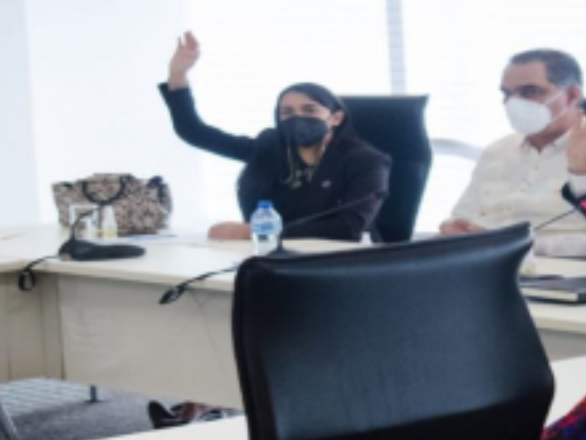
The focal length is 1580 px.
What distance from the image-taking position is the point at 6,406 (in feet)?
18.2

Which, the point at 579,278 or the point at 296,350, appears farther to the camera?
the point at 579,278

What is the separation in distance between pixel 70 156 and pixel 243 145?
277 cm

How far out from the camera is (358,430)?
1612mm

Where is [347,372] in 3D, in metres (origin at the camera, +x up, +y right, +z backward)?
(-0.15, 0.06, -1.61)

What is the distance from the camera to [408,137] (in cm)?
496

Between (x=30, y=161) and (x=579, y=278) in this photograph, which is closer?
(x=579, y=278)

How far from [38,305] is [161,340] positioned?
50cm

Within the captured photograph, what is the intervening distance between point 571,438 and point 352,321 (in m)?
0.49

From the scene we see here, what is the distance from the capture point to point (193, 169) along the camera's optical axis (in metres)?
8.60

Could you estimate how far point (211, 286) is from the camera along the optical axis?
4.00 m

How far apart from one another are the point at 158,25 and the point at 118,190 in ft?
11.9

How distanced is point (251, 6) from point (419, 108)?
364 centimetres

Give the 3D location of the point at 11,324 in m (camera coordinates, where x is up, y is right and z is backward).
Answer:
(-0.30, -0.80, -4.54)

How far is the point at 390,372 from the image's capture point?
163 centimetres

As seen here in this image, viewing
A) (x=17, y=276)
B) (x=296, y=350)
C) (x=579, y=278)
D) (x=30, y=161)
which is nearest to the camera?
(x=296, y=350)

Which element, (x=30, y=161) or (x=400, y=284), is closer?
(x=400, y=284)

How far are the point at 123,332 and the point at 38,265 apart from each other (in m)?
0.33

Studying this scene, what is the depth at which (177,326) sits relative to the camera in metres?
4.19

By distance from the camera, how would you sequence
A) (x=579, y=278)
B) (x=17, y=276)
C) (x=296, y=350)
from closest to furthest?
(x=296, y=350) → (x=579, y=278) → (x=17, y=276)

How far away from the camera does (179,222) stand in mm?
8534

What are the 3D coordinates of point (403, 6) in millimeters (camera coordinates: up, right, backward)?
(1065, 553, -7903)

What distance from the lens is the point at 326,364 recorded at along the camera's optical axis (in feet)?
5.24
